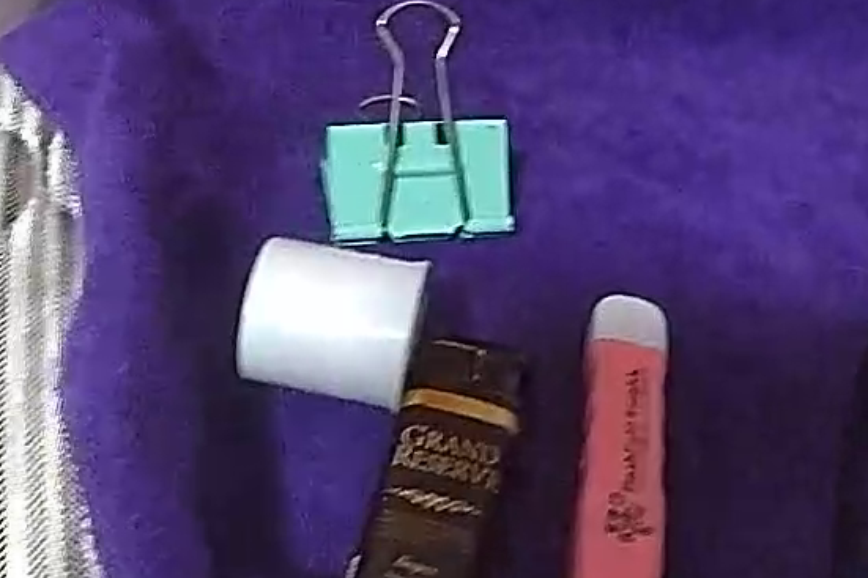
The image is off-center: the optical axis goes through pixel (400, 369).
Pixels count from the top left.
[request] Roughly where is the teal binder clip relative to the camera, in inches? Use x right, y up, z forward for the axes and give x, y, z.
[reply] 0.3, 2.1, 8.4
[request] What is the 3D position of the white roll relative to the camera, given as x, y, z in inches with axes x right, y up, z forward?
[reply] -0.4, 0.5, 6.8
